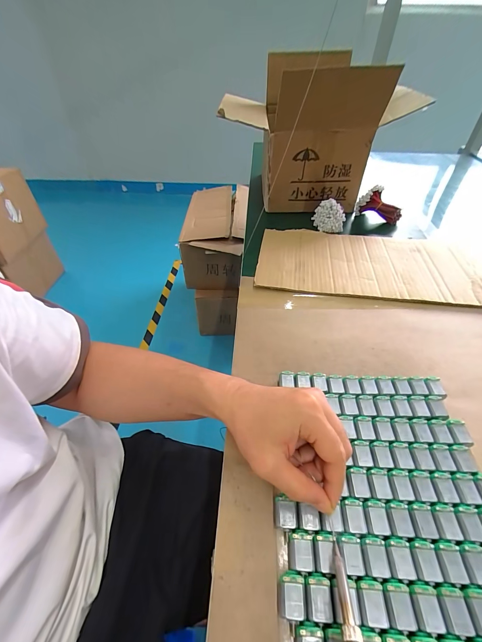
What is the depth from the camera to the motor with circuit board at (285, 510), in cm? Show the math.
Edge pixels: (283, 495), (284, 530)
Actual size parallel to the image plane: about 3.2 cm
Size in pixels = sqrt((284 - 283)^2 + (530 - 495)^2) = 35 px
Focal length: about 280 px
Depth = focal length * actual size / size in pixels = 280 * 3.2 / 35 = 25.6 cm
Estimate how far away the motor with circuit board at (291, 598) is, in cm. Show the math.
Edge pixels: (288, 571), (291, 625)
Actual size parallel to the image plane: about 4.1 cm
Size in pixels = sqrt((291 - 288)^2 + (625 - 571)^2) = 54 px
Depth = focal length * actual size / size in pixels = 280 * 4.1 / 54 = 21.3 cm
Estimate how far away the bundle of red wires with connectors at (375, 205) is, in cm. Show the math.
Edge pixels: (356, 202), (401, 214)
Actual size parallel to the image plane: about 10.7 cm
Size in pixels = sqrt((401 - 356)^2 + (214 - 202)^2) = 47 px
Depth = focal length * actual size / size in pixels = 280 * 10.7 / 47 = 63.7 cm
